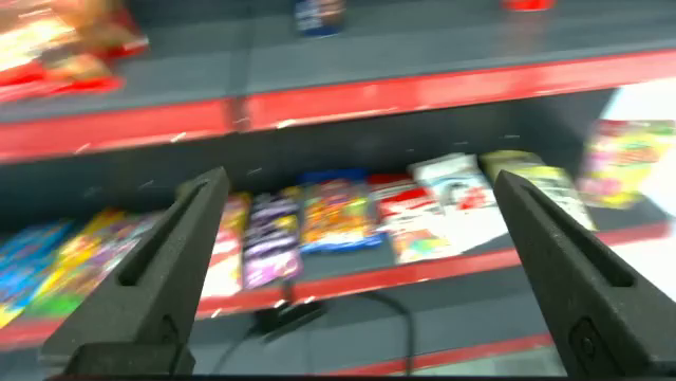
Is the surface at <578, 156> at a shallower depth than the surface at <373, 243>? Write 1 for yes and 0 for no. -> 0
Taking depth into account, what's the distance between the surface at <254, 302> and the surface at <373, 243> in meters? -> 0.271 meters
The surface at <94, 30> to the surface at <410, 242>, how far in meters? -> The distance is about 0.639 meters.
